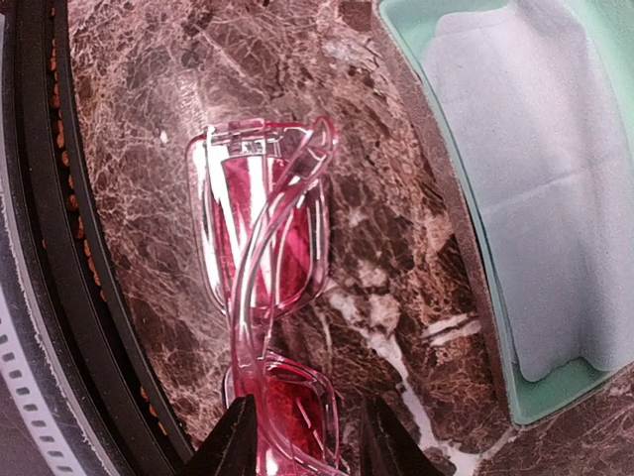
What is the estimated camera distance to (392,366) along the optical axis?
0.114 metres

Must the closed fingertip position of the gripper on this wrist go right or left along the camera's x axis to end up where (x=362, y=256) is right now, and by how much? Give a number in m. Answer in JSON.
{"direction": "right", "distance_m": 0.018}

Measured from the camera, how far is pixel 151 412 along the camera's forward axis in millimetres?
131

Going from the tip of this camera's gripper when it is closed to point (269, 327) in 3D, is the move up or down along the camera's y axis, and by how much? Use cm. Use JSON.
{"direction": "up", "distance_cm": 2.1}

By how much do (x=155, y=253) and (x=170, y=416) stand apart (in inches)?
2.84

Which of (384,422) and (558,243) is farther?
(558,243)

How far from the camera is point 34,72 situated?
0.416 feet

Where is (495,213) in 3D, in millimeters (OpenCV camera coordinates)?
(64, -8, 103)

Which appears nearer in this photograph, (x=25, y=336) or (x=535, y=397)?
(x=535, y=397)

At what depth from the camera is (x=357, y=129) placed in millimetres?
111

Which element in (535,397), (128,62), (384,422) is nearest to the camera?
(384,422)

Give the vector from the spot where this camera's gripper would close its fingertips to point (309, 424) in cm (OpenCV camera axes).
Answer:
(0.0, 2.0, 2.5)

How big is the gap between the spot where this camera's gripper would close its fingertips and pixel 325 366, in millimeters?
25

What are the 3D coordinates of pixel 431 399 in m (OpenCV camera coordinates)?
(0.047, 0.061, 0.113)

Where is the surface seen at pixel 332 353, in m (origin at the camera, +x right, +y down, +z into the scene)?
(0.009, 0.041, 0.117)

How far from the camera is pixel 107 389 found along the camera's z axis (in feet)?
0.429

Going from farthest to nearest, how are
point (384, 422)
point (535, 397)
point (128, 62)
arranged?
point (128, 62) → point (535, 397) → point (384, 422)

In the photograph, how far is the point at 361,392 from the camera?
0.117 m

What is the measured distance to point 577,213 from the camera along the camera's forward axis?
3.73 inches

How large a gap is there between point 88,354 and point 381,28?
7.05 inches

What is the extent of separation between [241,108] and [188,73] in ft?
0.093

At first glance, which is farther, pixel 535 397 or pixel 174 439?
pixel 174 439

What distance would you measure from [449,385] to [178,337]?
0.347 feet

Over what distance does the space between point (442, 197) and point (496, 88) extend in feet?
0.149

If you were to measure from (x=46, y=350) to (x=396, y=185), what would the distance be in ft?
0.592

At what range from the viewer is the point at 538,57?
0.294ft

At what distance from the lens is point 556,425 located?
0.352 feet
